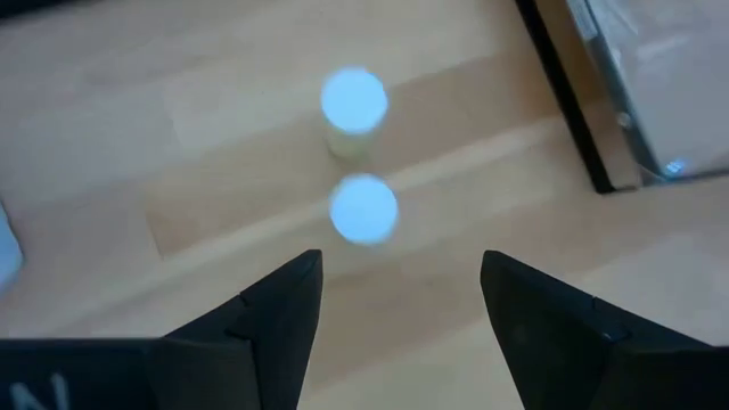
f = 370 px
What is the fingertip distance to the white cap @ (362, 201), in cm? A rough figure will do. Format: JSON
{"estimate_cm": 4}

